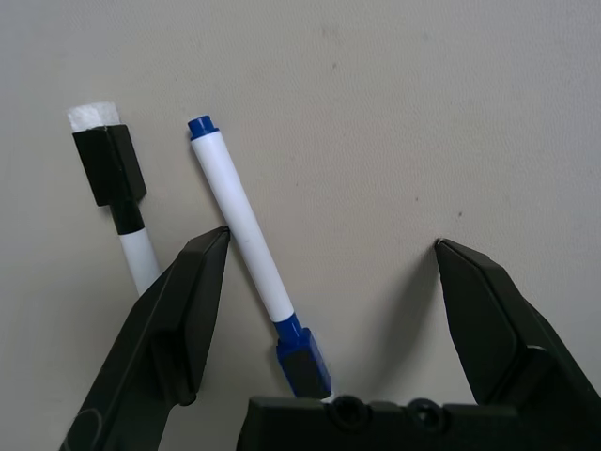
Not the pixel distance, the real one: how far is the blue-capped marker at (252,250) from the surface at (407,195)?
2.6in
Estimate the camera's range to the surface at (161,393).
3.2in
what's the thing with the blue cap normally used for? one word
writing
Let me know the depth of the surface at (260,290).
6.1in
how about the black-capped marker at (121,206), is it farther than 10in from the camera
no
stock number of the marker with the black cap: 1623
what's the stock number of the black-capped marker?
the black-capped marker's stock number is 1623.
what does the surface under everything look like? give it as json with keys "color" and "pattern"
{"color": "light grey-beige", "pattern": "plain"}
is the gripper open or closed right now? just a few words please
it's open
